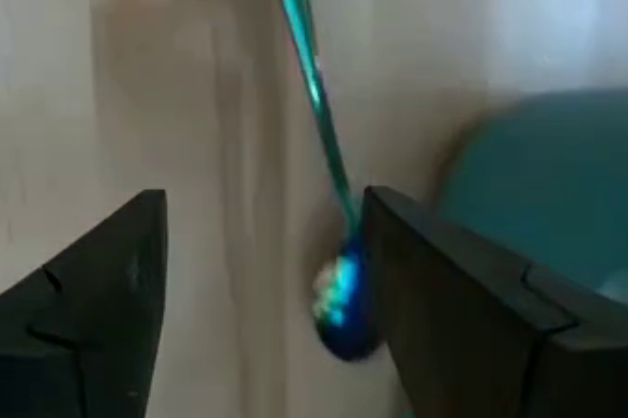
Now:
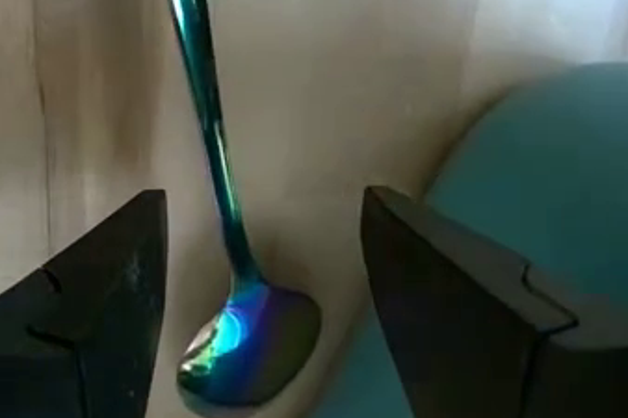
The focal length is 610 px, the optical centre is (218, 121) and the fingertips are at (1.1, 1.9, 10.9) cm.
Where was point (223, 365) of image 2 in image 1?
[343, 311]
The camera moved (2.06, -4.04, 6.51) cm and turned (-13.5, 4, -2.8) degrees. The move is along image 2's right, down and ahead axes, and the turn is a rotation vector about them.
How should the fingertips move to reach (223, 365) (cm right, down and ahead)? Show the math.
Same point in image 1: (343, 311)
Lens distortion: small
Without the rotation = (343, 311) rotated by (13.5, -4, 2.8) degrees = (289, 165)
Shift in y = 165 − 365 = -200 px
Pixels from centre = 165 − 121 = 44 px
Depth = (focal length × move down − pixels from centre × move ahead) / shift = (610 × (-4.04) − 44 × 6.51) / (-200) = (-2464.4 − 286.44) / (-200) = -2750.84 / (-200) = 13.8 cm
Right of the camera = (x − centre x) × depth / focal length = (223 − 218) × 13.8 / 610 = 0.1 cm
Down from the camera = (y − centre y) × depth / focal length = (365 − 121) × 13.8 / 610 = 5.5 cm
Offset = (right, down, depth) − fingertips = (0.1, 5.5, 13.8) − (1.1, 1.9, 10.9) = (-1.0, 3.6, 2.9) cm
Between the fingers? no
